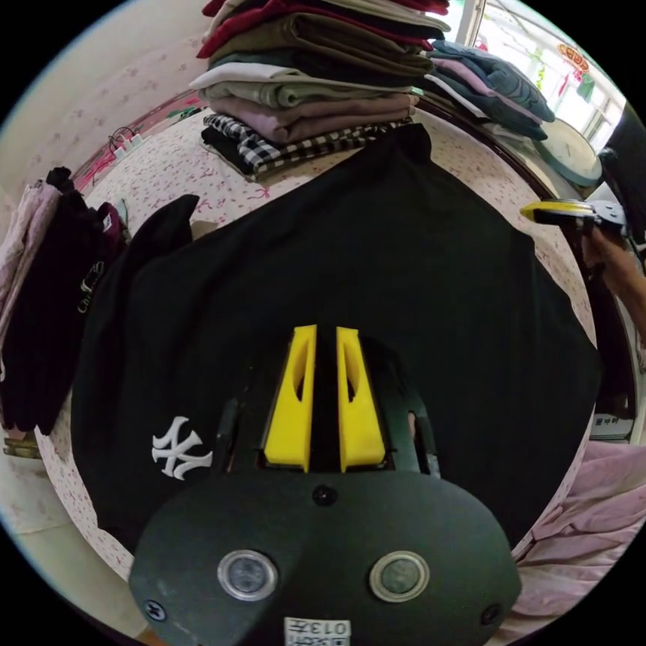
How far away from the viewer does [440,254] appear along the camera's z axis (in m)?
0.214

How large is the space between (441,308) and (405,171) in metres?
0.224

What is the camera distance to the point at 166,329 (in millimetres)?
171

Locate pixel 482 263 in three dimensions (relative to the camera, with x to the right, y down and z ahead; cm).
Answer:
(19.5, -7.5, 21.1)

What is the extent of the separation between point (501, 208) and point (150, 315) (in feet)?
1.725

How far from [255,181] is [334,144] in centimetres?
13.7

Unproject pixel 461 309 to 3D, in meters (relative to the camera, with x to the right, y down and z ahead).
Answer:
(0.143, -0.015, 0.193)

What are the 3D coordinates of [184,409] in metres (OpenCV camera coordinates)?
(-0.129, 0.079, 0.163)

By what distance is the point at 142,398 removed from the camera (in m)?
0.159

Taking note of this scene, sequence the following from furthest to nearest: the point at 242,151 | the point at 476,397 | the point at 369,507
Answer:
1. the point at 242,151
2. the point at 476,397
3. the point at 369,507

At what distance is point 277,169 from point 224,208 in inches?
3.98

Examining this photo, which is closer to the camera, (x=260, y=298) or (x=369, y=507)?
(x=369, y=507)

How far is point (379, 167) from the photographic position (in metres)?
0.256

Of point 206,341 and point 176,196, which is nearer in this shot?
point 206,341

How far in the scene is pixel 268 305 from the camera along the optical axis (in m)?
0.191

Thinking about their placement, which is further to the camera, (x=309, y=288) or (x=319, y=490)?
(x=309, y=288)

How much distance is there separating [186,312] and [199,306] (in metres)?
0.015

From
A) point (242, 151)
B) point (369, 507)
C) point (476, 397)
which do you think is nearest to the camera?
point (369, 507)

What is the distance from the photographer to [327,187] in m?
0.236

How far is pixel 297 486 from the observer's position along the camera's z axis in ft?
0.152

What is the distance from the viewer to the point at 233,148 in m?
0.246

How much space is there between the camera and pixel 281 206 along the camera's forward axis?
0.742 feet

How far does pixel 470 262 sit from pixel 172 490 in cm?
41.3
